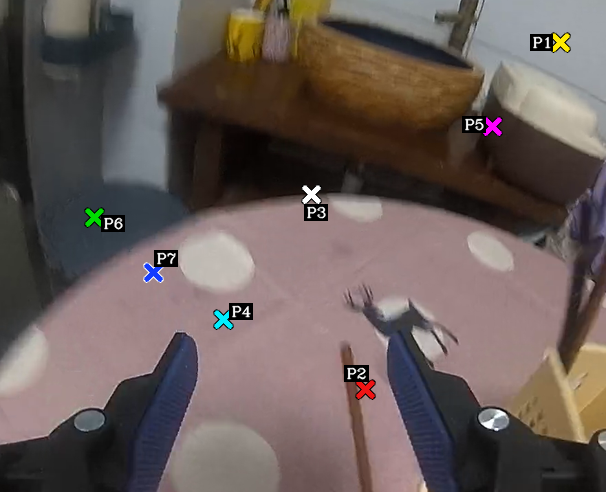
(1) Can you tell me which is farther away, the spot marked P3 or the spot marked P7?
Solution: the spot marked P3
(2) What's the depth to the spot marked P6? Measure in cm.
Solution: approx. 77.4 cm
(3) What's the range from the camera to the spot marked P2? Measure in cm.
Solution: approx. 31.0 cm
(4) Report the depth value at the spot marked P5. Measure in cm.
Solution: approx. 67.6 cm
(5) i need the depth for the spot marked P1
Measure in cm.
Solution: approx. 88.0 cm
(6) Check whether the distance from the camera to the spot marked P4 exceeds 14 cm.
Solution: yes
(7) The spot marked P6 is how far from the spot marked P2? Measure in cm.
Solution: approx. 67.8 cm
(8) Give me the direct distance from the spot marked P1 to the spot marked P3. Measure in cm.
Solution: approx. 80.2 cm
